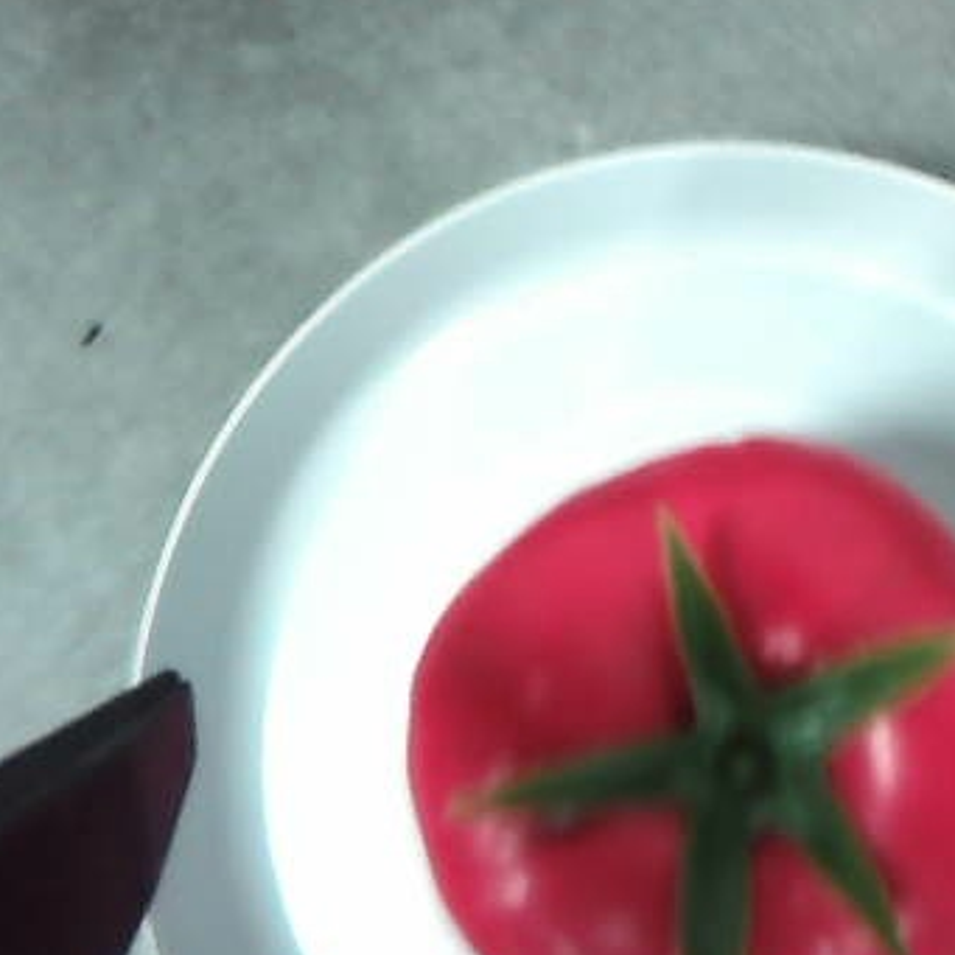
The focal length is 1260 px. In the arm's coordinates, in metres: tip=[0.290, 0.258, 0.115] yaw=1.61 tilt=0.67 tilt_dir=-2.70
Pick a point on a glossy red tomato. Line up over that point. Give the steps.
Glossy red tomato: at (732, 746)
Where the gripper would land: (685, 708)
Gap right in the picture ~ 0.005 m
Gap up in the picture ~ -0.004 m
Picture right, in the arm's axes = (cos(yaw), sin(yaw)) = (cos(1.61), sin(1.61)) = (-0.039, 0.999)
Picture up, in the arm's axes = (-sin(yaw), cos(yaw)) = (-0.999, -0.039)
Move = gap right * picture right + gap up * picture up = 0.005 * (-0.039, 0.999) + (-0.004) * (-0.999, -0.039) = (0.004, 0.005) m
Target = tip + move = (0.290, 0.258) + (0.004, 0.005) = (0.294, 0.263) m
Length of the move = sqrt(0.004**2 + 0.005**2) = 0.006 m
Lined up already (within 0.02 m)? 0.006 < 0.02, so yes
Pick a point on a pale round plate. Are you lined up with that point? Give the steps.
Pale round plate: at (553, 351)
Where the gripper would land: (685, 708)
Gap right in the picture ~ -0.038 m
Gap up in the picture ~ 0.060 m
Picture right, in the arm's axes = (cos(yaw), sin(yaw)) = (cos(1.61), sin(1.61)) = (-0.039, 0.999)
Picture up, in the arm's axes = (-sin(yaw), cos(yaw)) = (-0.999, -0.039)
Move = gap right * picture right + gap up * picture up = -0.038 * (-0.039, 0.999) + 0.060 * (-0.999, -0.039) = (-0.058, -0.040) m
Target = tip + move = (0.290, 0.258) + (-0.058, -0.040) = (0.232, 0.218) m
Length of the move = sqrt((-0.058)**2 + (-0.040)**2) = 0.070 m
Lined up (within 0.02 m)? 0.070 >= 0.02, so no
